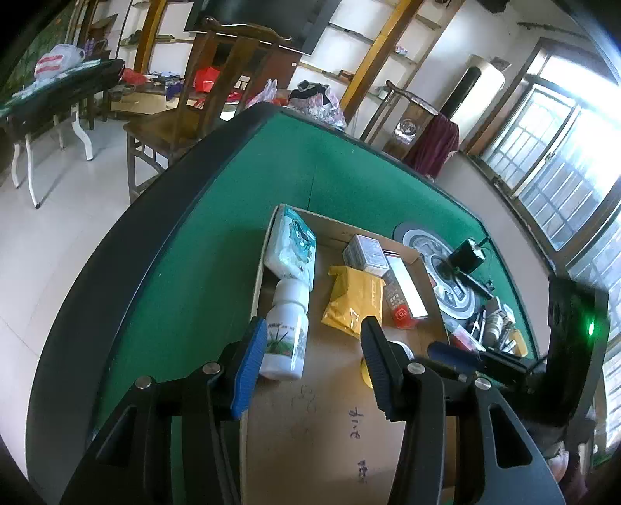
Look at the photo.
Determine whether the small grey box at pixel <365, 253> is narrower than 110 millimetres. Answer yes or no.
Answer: yes
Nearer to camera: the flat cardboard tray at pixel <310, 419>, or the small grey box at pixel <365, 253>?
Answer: the flat cardboard tray
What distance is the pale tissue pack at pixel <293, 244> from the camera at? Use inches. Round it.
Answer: 8 inches
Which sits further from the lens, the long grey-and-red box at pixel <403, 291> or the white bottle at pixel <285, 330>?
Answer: the long grey-and-red box
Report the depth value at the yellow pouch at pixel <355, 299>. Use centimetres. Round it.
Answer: 21 centimetres
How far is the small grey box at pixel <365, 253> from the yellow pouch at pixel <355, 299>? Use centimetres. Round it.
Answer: 6 centimetres
